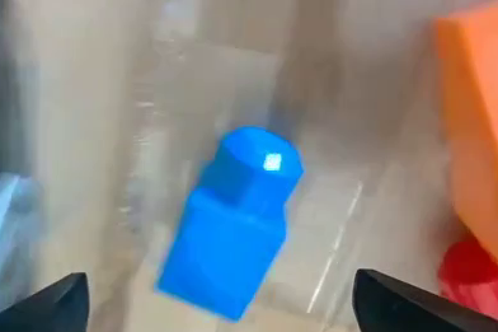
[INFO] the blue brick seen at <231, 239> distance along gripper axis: 0.022m.
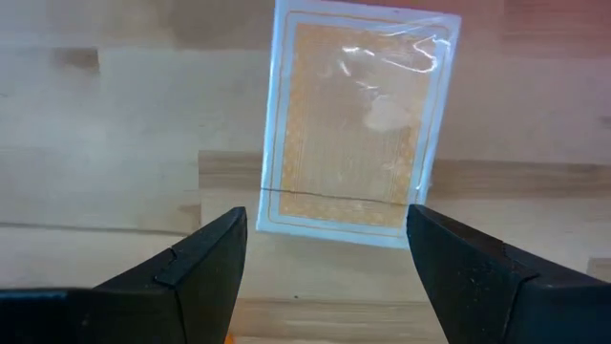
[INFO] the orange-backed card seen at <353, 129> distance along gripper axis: 0.025m.
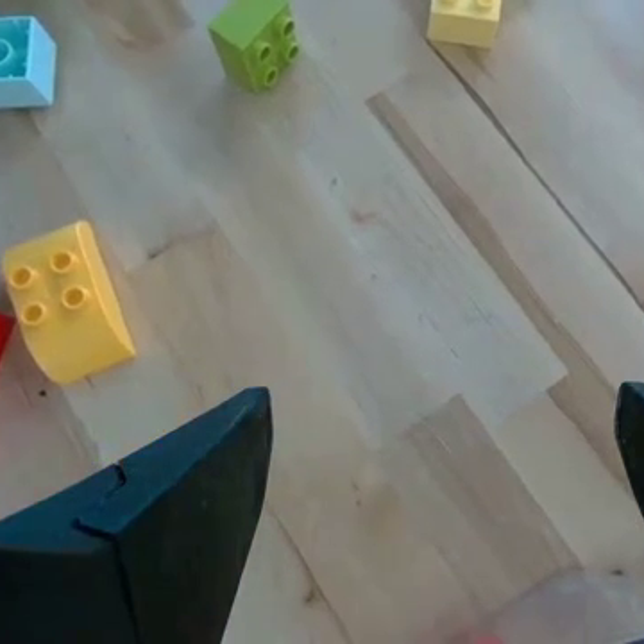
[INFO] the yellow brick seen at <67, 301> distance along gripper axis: 0.117m.
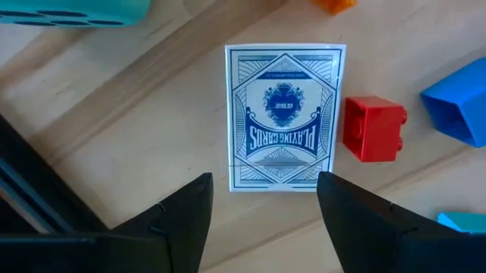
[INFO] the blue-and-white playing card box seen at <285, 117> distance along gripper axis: 0.043m.
